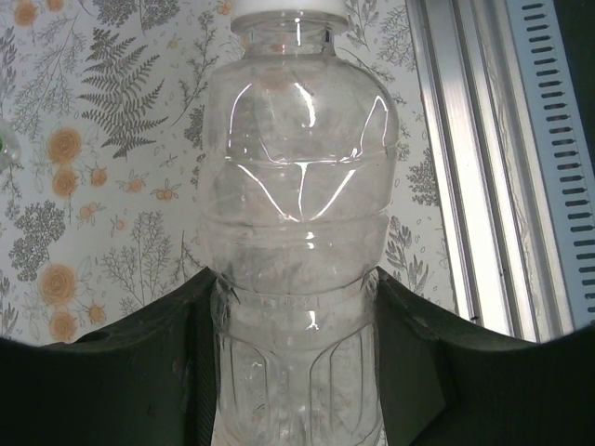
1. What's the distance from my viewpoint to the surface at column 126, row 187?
37.0 cm, roughly.
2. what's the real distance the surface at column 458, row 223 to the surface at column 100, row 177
35.4 cm or so.
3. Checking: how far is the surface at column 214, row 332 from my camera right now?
About 11.8 cm.
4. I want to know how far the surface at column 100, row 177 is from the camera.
Maybe 37.6 cm.
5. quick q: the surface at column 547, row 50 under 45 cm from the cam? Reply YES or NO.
YES
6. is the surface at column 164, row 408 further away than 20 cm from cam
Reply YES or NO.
NO
